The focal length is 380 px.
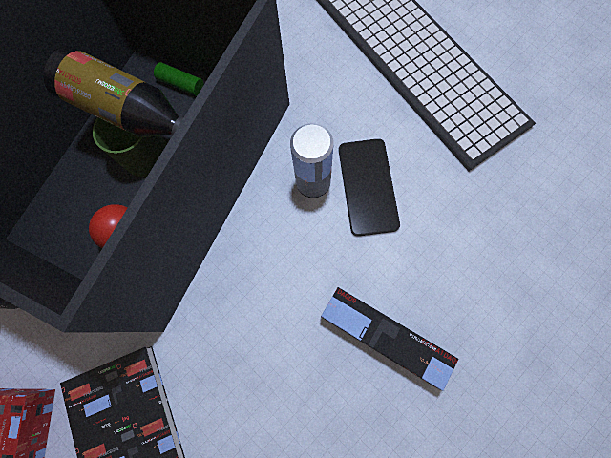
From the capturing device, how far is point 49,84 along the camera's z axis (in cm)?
47.3

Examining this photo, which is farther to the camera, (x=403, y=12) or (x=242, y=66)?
(x=403, y=12)

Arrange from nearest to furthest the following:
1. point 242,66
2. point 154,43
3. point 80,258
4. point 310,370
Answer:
point 242,66 < point 310,370 < point 80,258 < point 154,43

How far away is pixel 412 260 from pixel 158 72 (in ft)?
1.631

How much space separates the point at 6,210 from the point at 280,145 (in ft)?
1.362

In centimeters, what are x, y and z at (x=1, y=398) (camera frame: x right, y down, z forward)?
(-37.5, 20.9, 47.4)

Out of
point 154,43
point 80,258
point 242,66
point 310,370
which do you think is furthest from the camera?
point 154,43

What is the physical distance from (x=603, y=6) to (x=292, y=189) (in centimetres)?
62.2

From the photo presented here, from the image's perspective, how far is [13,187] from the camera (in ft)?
1.831

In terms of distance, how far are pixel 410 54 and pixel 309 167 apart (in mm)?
307

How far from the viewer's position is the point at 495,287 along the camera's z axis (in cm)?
54.2

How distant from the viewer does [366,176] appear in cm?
58.2

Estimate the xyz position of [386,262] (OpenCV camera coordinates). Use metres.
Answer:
(0.117, 0.049, 0.556)

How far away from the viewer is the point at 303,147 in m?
0.460

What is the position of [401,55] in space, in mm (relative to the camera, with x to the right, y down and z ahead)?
(156, -282, 624)

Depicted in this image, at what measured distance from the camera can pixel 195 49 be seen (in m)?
0.584

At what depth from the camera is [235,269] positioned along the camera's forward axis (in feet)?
1.841

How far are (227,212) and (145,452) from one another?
33.2cm

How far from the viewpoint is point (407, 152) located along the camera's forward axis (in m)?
0.599

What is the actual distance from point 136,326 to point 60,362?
0.584 feet

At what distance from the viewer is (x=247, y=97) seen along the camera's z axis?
0.470 metres

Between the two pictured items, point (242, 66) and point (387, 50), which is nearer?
point (242, 66)
